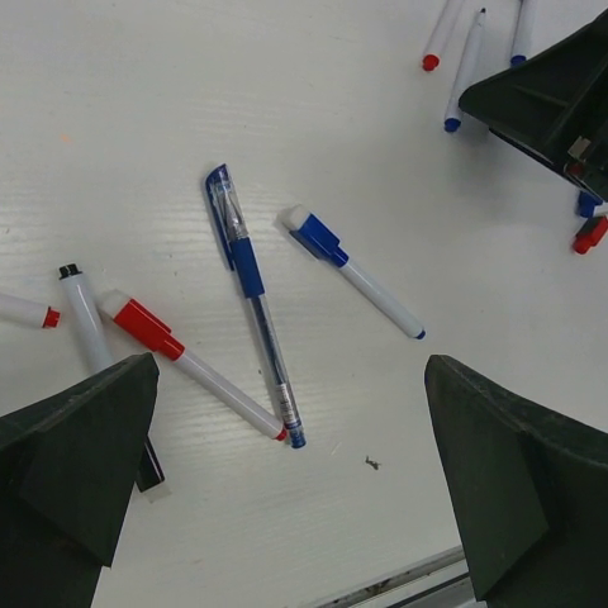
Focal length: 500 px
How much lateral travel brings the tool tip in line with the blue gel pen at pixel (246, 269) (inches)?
Maybe 1.0 inches left.

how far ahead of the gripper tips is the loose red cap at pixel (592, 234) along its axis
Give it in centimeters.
That'd be 19.3 centimeters.

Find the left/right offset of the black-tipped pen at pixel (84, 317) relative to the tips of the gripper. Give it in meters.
Around 0.089 meters left.

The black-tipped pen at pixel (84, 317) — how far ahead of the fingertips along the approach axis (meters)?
Looks like 0.048 meters.

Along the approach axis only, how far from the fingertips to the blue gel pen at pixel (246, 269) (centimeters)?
8.7 centimeters ahead.

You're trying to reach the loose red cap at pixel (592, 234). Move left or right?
Right, as far as I can tell.

